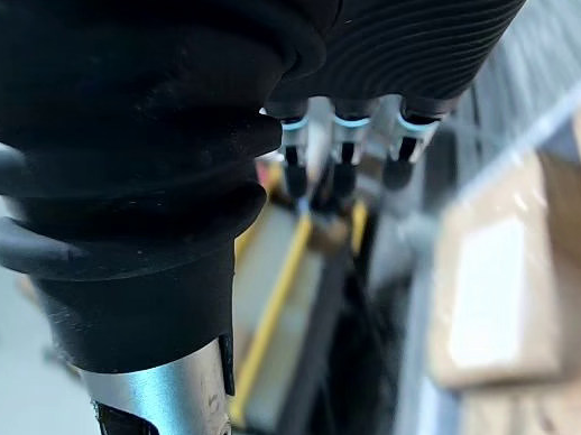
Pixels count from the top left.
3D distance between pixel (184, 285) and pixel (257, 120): 1.4 in
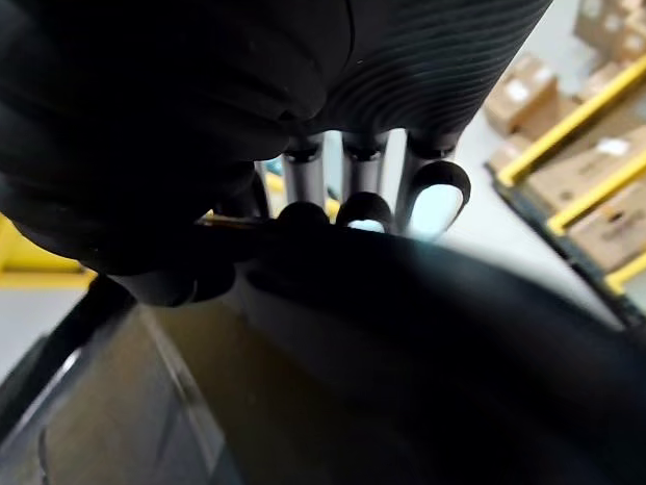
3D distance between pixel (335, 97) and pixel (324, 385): 2.6 in
